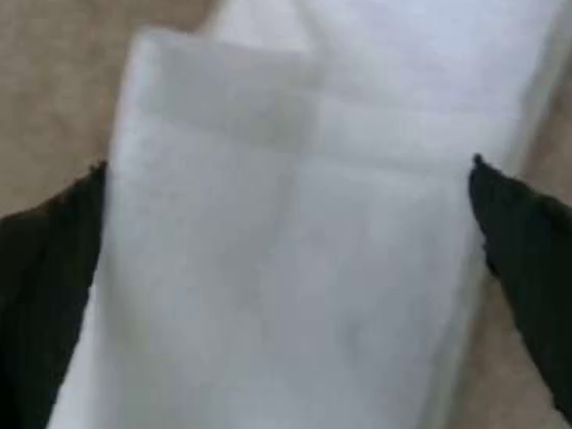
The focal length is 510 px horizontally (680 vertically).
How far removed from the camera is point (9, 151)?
175 millimetres

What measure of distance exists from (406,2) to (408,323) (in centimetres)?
7.4

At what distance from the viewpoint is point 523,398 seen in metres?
0.16

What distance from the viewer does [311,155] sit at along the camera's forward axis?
158 mm

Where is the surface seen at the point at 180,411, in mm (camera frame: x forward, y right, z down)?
(159, -34, 47)

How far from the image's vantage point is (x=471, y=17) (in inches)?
6.15

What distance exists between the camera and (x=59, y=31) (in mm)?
177

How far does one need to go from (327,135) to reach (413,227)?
33mm

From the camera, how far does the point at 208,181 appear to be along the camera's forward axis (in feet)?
0.52

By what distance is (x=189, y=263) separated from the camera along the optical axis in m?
0.16

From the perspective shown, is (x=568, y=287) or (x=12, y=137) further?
(x=12, y=137)

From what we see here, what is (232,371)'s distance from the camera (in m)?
0.16

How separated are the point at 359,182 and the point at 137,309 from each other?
7.5 centimetres

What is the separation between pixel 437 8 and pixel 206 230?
0.09 meters

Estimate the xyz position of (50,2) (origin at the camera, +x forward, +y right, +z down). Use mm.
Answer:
(178, -87, -59)

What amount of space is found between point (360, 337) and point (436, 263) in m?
0.03

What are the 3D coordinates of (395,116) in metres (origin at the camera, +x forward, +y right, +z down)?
(0.156, 0.033, -0.022)

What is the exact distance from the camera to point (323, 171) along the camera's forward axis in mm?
158

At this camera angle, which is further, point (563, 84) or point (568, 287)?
point (563, 84)

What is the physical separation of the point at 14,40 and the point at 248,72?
0.303 ft
